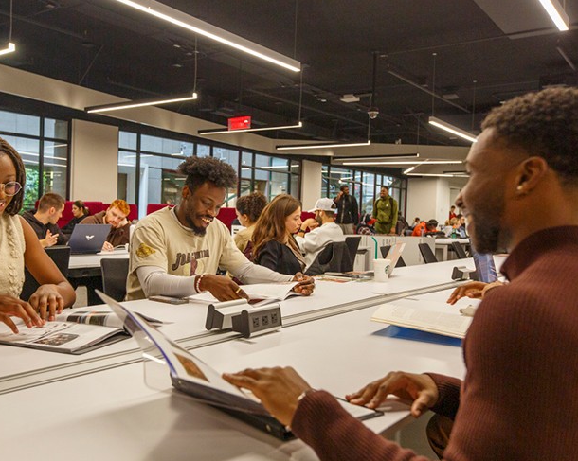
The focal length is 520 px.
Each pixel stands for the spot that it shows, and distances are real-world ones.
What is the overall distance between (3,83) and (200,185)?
26.2 feet

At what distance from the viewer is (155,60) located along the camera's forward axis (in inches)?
363

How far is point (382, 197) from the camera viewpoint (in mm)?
11261

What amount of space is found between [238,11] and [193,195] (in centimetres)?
494

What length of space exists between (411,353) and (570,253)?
2.79 ft

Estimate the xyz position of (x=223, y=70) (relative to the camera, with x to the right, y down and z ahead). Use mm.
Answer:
(-1308, -3179, 10137)

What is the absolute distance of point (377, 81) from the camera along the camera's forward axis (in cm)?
1038

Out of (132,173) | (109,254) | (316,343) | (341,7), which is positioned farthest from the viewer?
(132,173)

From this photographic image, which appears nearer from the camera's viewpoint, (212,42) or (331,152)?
(212,42)

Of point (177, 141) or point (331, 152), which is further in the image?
point (331, 152)

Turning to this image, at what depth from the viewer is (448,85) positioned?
10.6 meters

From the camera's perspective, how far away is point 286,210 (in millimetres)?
3426

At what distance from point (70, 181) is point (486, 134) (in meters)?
10.4

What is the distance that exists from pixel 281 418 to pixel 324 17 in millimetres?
6836

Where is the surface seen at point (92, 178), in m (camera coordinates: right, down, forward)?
(-4.06, -1.08, 10.55)

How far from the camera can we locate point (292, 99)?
39.9ft

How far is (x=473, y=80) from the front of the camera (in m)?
10.2

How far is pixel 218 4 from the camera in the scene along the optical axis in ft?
21.2

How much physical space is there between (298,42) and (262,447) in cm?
780

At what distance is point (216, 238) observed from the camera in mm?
2838

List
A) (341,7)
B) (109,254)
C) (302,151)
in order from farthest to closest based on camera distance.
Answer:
(302,151) > (341,7) > (109,254)

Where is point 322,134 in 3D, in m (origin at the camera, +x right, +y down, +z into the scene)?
(1.05, -3.01, 16.20)

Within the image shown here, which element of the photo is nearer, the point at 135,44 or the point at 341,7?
the point at 341,7
